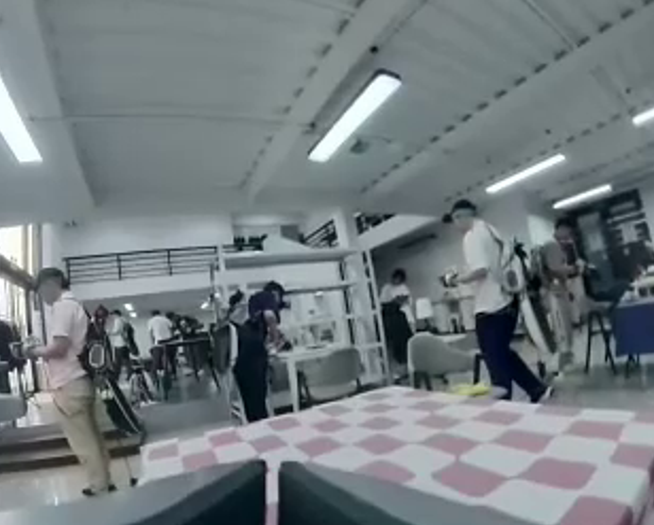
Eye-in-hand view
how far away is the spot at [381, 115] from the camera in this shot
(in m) 3.253 m
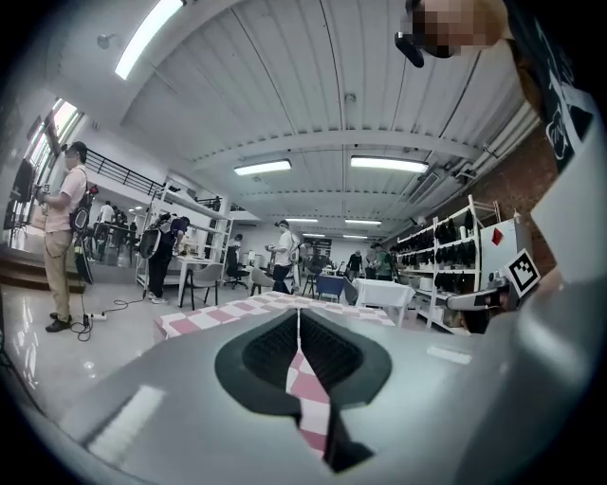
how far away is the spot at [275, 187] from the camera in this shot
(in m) 3.923 m
